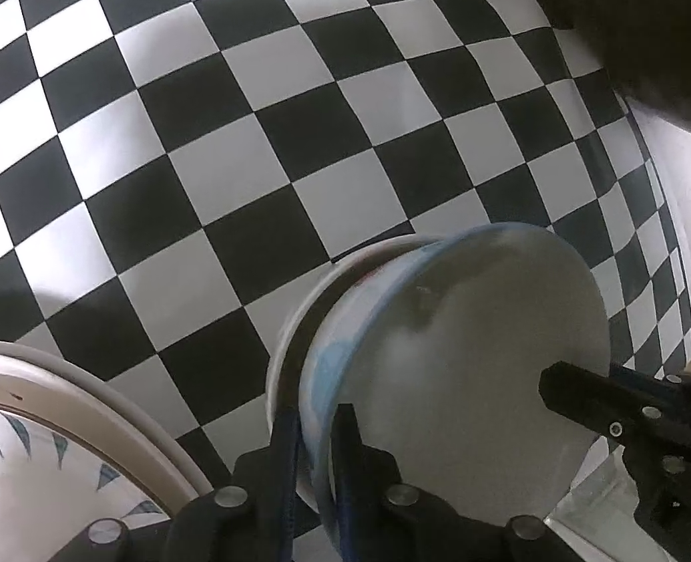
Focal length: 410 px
Q: between point (355, 121) and point (83, 310) which is further from camera
A: Point (355, 121), I'd say.
Q: Quick one: depth of the checkered tablecloth seen at (187, 156) (inches)?
A: About 6.5 inches.
Q: Compute the depth of point (425, 178) in camera coordinates. I need it in inches.
A: 7.7 inches, roughly.
Q: Range to point (98, 105) (inches)?
A: Roughly 6.0 inches.
Q: Distance of point (450, 392) relative to the checkered tablecloth seen at (187, 156) (inches)?
A: Roughly 5.8 inches.
Q: In three-dimensional space, how far apart are point (448, 17) and point (98, 105) (inches)?
A: 7.7 inches
Q: What's the distance to point (450, 392) from the camera position (inches)?
A: The camera is 5.9 inches from point (450, 392).
Q: Could you work out the distance between point (425, 178) and point (355, 121) (inches)?
A: I'd say 1.7 inches.
